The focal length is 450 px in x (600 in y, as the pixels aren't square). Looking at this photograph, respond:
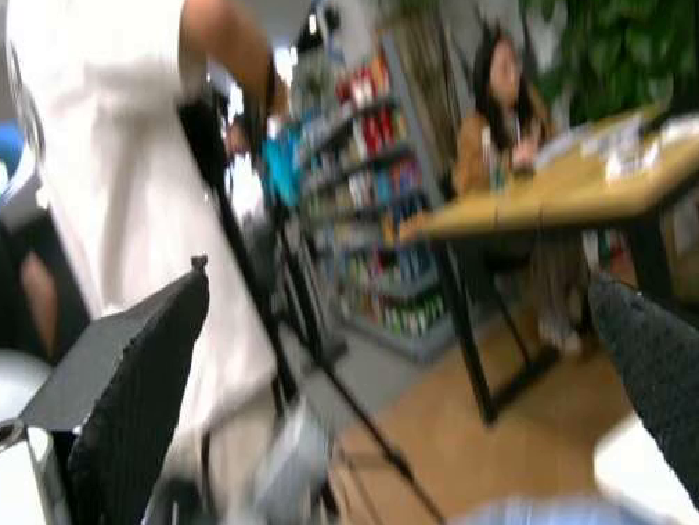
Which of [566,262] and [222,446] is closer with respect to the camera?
[222,446]

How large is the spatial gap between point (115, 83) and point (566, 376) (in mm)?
1919

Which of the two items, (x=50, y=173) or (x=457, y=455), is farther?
(x=457, y=455)

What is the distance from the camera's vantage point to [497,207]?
1505mm

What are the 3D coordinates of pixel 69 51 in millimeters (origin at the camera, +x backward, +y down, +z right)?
(-736, -258, -457)

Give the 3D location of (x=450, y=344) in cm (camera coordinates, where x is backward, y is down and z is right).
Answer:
(-278.1, 38.1, 62.9)

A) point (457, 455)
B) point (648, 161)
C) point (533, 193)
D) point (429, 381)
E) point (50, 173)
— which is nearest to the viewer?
point (50, 173)

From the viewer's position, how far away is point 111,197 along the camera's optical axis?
753 millimetres

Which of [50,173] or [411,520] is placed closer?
[50,173]

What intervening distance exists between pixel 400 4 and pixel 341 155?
1012 millimetres

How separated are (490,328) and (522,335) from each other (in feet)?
1.21

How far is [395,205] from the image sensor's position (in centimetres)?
286.9

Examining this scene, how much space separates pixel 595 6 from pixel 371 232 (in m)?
1.65

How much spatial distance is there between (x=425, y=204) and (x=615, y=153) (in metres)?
1.54

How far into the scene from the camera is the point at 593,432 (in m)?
1.62

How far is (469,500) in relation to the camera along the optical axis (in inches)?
64.22

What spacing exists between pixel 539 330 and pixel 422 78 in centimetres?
196.0

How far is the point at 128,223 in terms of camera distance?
2.543 ft

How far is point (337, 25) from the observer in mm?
4316

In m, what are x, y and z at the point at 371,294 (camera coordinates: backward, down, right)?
(-3.411, 0.181, 0.169)

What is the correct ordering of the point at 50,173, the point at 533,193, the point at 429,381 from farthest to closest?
1. the point at 429,381
2. the point at 533,193
3. the point at 50,173

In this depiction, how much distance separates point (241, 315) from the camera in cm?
84.6

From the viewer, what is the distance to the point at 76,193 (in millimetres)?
747
